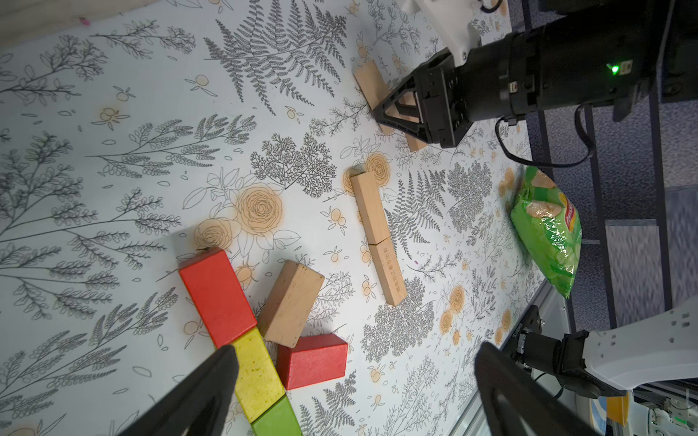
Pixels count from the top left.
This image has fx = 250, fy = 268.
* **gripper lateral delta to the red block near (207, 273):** left by 4 in
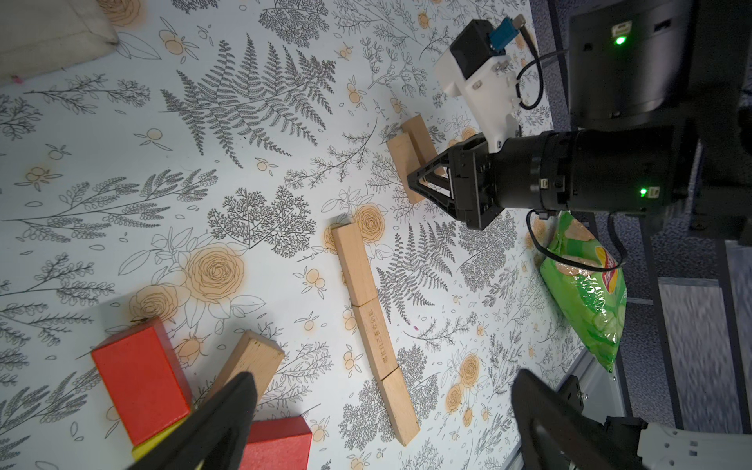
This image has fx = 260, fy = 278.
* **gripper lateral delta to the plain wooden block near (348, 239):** left by 1 in
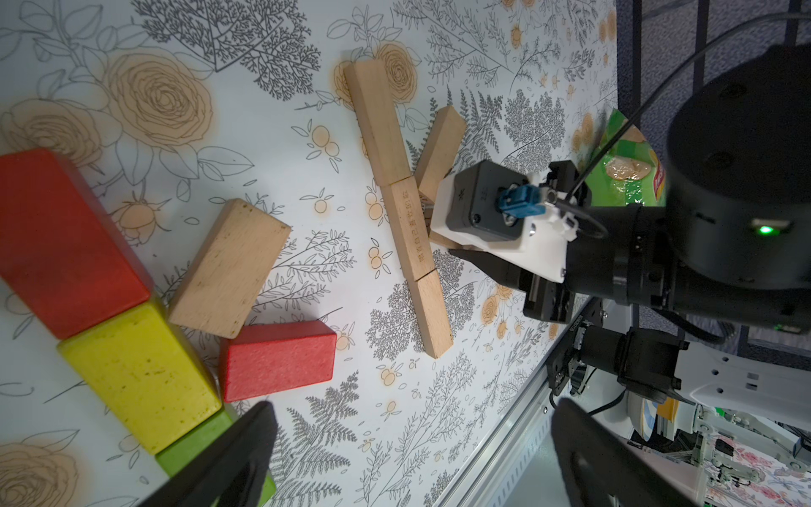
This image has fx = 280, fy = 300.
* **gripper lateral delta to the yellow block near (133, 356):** left by 4 in
